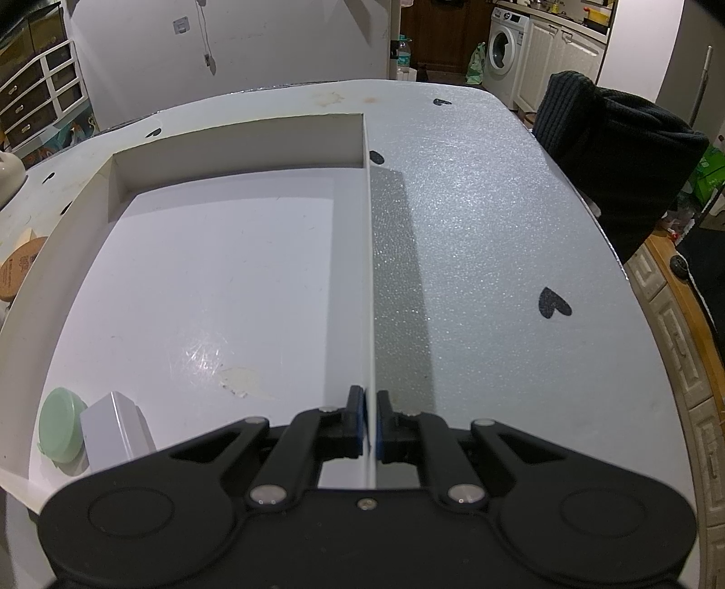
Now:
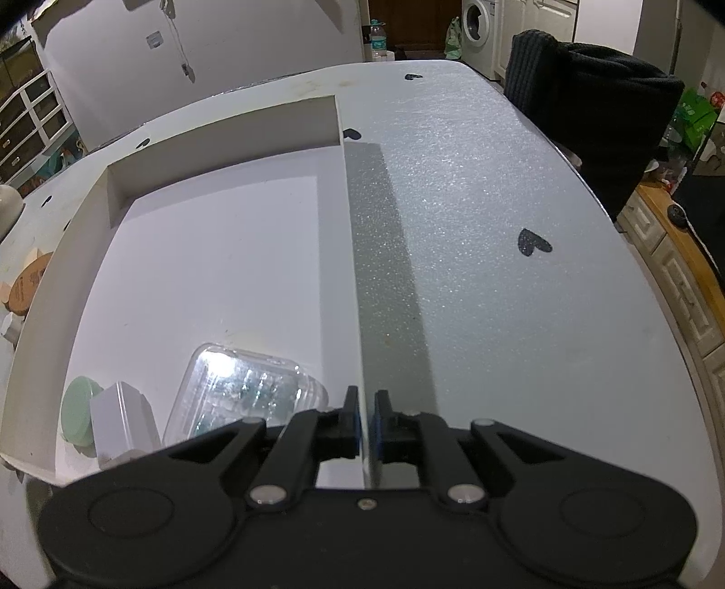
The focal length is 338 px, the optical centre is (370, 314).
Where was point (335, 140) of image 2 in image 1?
[358, 162]
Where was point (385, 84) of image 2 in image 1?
[412, 107]
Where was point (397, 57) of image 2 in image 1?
[418, 75]
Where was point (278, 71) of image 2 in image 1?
[301, 75]
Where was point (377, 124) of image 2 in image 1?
[402, 150]
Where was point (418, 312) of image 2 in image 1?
[430, 370]
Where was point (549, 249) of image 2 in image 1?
[569, 313]
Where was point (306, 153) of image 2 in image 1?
[324, 172]
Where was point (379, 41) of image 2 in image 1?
[403, 57]
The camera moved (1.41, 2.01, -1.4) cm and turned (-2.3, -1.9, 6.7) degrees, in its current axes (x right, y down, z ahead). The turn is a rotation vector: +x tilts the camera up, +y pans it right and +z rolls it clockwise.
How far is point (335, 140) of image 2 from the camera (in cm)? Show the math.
Same point in image 1: (358, 162)
Lens distortion: too large to triangulate
Depth by eye ≈ 29.8 cm
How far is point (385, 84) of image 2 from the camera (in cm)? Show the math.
Same point in image 1: (412, 107)
Lens distortion: too large to triangulate
Depth by eye ≈ 37.9 cm
